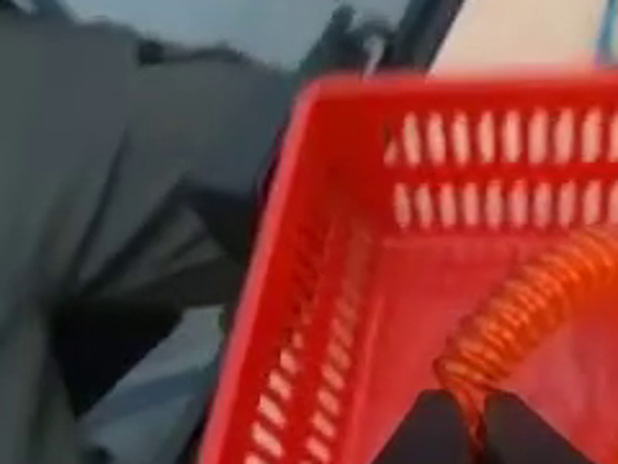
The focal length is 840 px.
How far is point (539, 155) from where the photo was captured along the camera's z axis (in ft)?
0.74

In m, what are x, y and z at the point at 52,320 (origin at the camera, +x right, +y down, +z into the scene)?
(-0.183, 0.065, 0.622)

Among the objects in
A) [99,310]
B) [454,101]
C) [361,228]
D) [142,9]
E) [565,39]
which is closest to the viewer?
[454,101]

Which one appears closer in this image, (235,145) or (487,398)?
(487,398)

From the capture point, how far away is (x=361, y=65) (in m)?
0.28

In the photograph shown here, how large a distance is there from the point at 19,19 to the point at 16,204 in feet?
0.57

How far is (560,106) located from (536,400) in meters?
0.08

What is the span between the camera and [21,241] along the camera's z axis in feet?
1.95

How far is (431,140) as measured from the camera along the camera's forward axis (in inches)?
9.17

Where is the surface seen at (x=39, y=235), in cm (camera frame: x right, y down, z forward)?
(-18.3, 0.4, 59.7)

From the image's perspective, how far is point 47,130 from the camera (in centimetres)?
60.9

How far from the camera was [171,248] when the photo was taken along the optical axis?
610 millimetres

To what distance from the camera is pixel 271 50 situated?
161.8cm

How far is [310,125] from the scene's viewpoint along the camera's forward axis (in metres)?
0.23

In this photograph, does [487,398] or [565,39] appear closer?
[487,398]

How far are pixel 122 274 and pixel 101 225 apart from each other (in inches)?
1.52

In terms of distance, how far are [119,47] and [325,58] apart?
0.41 metres

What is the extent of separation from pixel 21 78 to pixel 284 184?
0.47 m

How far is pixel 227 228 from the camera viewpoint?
23.9 centimetres

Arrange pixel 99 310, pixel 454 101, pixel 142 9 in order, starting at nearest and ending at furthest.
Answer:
pixel 454 101, pixel 99 310, pixel 142 9

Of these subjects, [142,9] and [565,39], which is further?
[142,9]

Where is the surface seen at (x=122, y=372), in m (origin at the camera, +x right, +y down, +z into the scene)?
(-0.145, 0.112, 0.672)

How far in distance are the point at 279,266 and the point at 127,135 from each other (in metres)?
0.42
